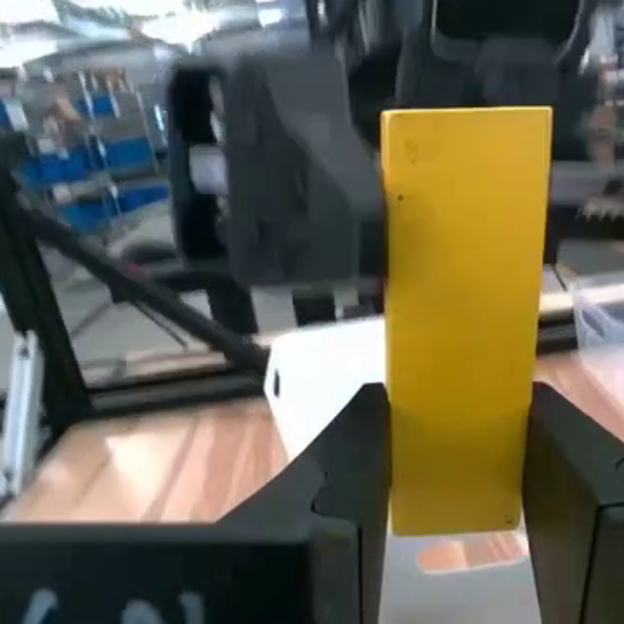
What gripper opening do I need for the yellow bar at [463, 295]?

24mm

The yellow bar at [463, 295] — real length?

71mm

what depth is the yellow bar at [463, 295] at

89mm

